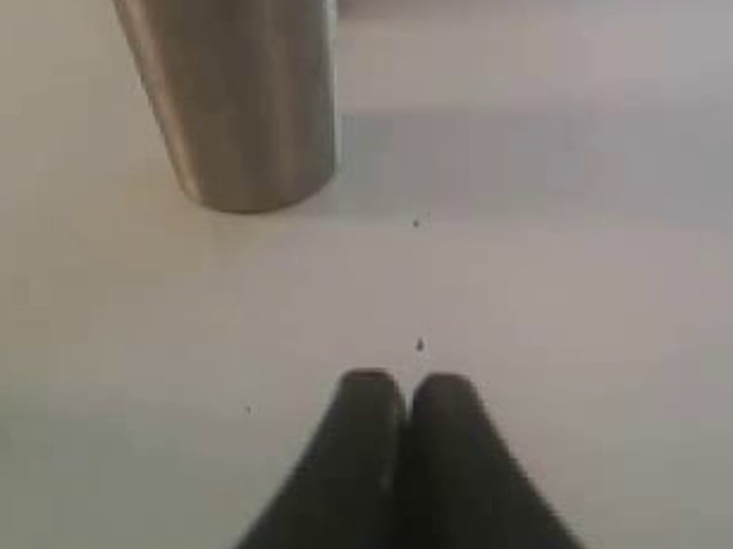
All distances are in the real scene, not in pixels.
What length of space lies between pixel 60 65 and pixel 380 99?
0.480ft

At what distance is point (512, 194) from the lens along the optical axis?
15.83 inches

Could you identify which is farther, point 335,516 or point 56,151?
point 56,151

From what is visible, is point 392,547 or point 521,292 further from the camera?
point 521,292

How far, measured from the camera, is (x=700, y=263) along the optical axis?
364 millimetres

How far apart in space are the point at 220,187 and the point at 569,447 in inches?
6.05

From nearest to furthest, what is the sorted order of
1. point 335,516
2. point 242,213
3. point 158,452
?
1. point 335,516
2. point 158,452
3. point 242,213

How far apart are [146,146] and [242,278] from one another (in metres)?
0.09

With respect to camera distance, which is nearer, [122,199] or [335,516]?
[335,516]

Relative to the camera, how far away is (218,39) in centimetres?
35.1

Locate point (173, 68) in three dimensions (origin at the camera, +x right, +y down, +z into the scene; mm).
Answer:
(-60, -64, 362)

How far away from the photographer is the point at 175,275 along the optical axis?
0.39 meters

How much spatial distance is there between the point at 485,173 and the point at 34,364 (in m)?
0.16

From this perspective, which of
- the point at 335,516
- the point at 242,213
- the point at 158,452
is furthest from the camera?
the point at 242,213

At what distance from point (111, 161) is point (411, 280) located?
0.14 meters

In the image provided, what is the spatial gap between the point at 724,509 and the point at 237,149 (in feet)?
0.61

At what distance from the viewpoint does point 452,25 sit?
49.9cm

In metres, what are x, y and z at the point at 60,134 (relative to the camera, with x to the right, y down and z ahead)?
(-0.120, -0.055, 0.462)

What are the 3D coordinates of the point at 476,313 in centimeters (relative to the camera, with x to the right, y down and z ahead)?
(3.3, 1.2, 35.8)

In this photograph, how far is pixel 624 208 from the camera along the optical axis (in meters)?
0.39

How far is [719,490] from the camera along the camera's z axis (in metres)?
0.30

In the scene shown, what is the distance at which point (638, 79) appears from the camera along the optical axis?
449mm

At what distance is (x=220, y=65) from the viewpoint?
0.36 m
